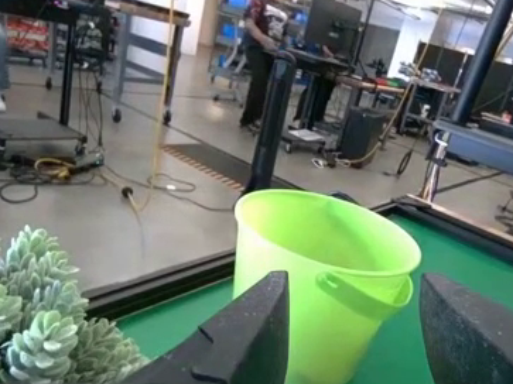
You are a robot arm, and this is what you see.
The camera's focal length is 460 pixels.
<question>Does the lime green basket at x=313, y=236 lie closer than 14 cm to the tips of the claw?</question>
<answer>No.</answer>
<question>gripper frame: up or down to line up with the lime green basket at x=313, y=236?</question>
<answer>Down.</answer>
